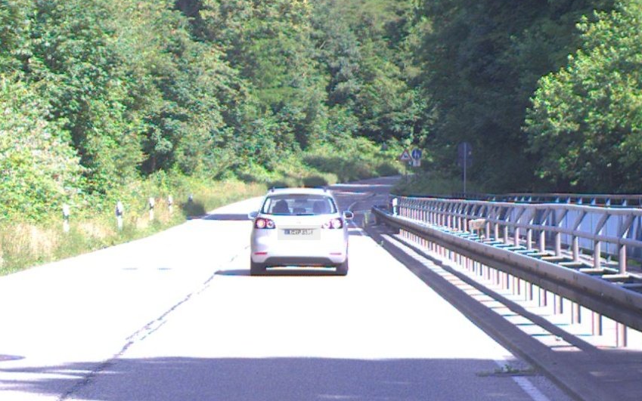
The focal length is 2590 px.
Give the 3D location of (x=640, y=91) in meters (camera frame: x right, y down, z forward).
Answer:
(8.69, -2.95, 70.61)

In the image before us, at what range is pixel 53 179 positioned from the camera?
64684 millimetres

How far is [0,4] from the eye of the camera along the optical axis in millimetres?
45864

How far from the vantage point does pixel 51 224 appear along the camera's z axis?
178 feet

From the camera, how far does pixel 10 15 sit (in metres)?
46.1

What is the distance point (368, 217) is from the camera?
4477cm

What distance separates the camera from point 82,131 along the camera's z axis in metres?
74.9

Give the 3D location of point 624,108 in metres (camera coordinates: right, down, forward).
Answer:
(8.28, -2.50, 70.67)

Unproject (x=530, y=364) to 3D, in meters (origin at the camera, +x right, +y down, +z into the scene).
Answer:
(1.63, 1.26, 20.14)

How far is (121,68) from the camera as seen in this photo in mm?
79312

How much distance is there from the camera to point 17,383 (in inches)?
713

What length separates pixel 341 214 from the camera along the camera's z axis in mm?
44395
